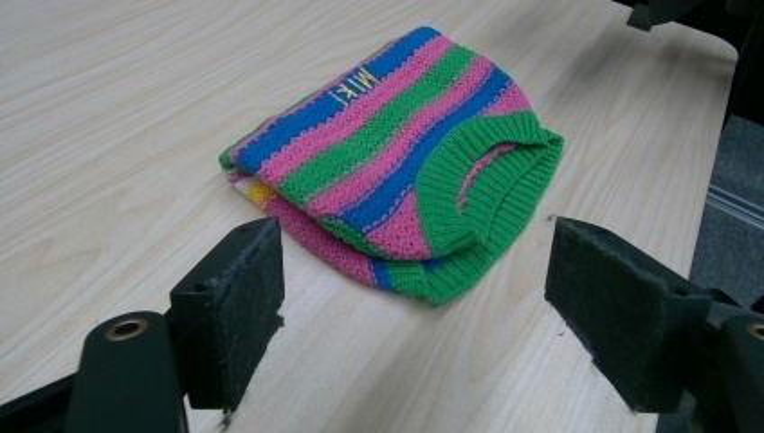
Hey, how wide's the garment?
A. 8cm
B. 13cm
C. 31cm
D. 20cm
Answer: B.
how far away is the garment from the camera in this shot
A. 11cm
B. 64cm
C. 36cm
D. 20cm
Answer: D.
